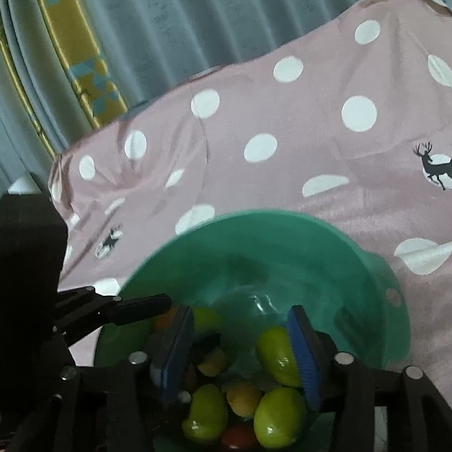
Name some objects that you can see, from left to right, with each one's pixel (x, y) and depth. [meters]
1. green fruit: [206, 319]; 0.191 m
2. red fruit: [241, 438]; 0.128 m
3. orange fruit: [243, 398]; 0.147 m
4. green fruit: [274, 353]; 0.153 m
5. green fruit: [280, 416]; 0.124 m

